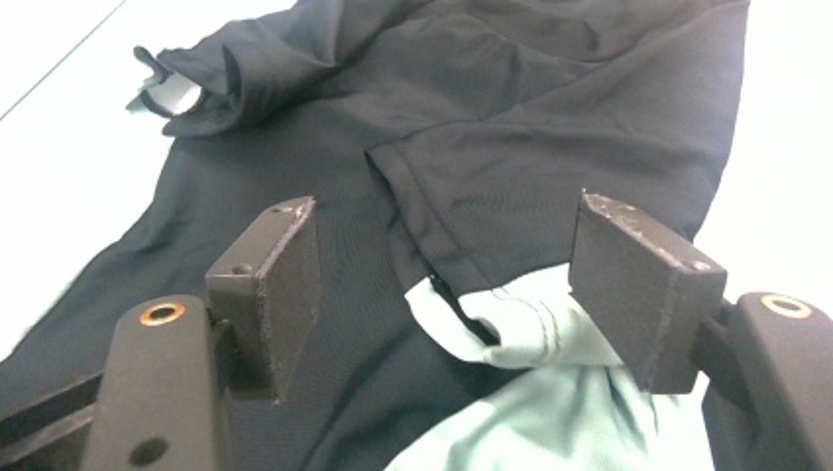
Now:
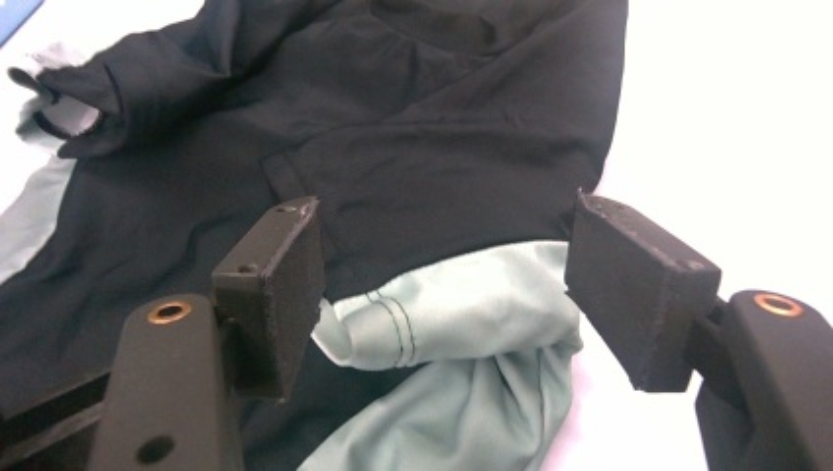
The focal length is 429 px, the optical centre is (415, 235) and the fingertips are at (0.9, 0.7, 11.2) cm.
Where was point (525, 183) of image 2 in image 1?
[640, 191]
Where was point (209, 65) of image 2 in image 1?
[313, 54]
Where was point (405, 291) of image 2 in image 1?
[536, 290]
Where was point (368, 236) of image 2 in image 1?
[484, 233]
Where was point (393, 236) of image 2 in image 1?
[510, 235]
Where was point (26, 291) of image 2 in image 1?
[120, 262]
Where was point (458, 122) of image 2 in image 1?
[568, 126]
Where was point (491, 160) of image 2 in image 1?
[605, 166]
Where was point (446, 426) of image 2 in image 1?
[555, 431]
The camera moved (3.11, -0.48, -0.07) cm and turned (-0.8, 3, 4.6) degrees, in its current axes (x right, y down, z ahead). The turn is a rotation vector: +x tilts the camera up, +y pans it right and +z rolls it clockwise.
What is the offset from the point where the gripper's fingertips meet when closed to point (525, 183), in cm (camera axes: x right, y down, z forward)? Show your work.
Match in image 1: (640, 191)
Lens distortion: small
Corrected for the turn = (640, 191) rotated by (0.8, -3, -4.6) degrees = (608, 170)
Shift in x = 608 - 525 = 83 px
Pixels from centre = 608 - 415 = 193 px
Depth = (focal length * move right - pixels from centre * move ahead) / shift = (429 * 3.11 - 193 * (-0.07)) / 83 = (1334.19 - (-13.51)) / 83 = 1347.7 / 83 = 16.2 cm
Right of the camera = (x - centre x) * depth / focal length = (525 - 415) * 16.2 / 429 = 4.2 cm
Down from the camera = (y - centre y) * depth / focal length = (183 - 235) * 16.2 / 429 = -2.0 cm
Offset = (right, down, depth) - fingertips = (4.2, -2.0, 16.2) - (0.9, 0.7, 11.2) = (3.3, -2.7, 5.0) cm
Would the fingertips close on that exact spot? no
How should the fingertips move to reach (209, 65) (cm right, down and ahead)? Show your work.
Match in image 1: (313, 54)
Lens distortion: small
Corrected for the turn = (313, 54) rotated by (0.8, -3, -4.6) degrees = (273, 54)
Shift in x = 273 - 209 = 64 px
Pixels from centre = 273 - 415 = -142 px
Depth = (focal length * move right - pixels from centre * move ahead) / shift = (429 * 3.11 - (-142) * (-0.07)) / 64 = (1334.19 - 9.94) / 64 = 1324.25 / 64 = 20.7 cm
Right of the camera = (x - centre x) * depth / focal length = (209 - 415) * 20.7 / 429 = -9.9 cm
Down from the camera = (y - centre y) * depth / focal length = (65 - 235) * 20.7 / 429 = -8.2 cm
Offset = (right, down, depth) - fingertips = (-9.9, -8.2, 20.7) - (0.9, 0.7, 11.2) = (-10.8, -8.9, 9.5) cm
Would the fingertips close on that exact spot? no
